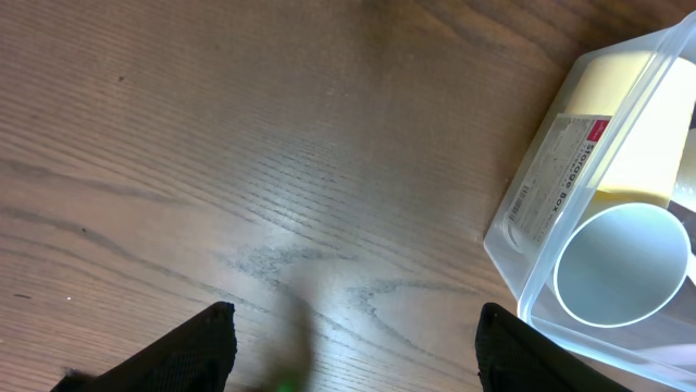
How far should the end effector advance along its axis to be level with the printed label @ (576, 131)? Answer in centimetres. Round it.
~14cm

How far do the fingertips need to slide left or right to match up with the printed label? Answer in centimetres. Round it.
right by 14cm

Could you tell me how far to the left or right the container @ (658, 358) is from the fingers? Answer in centimetres. Round it.
right by 20cm

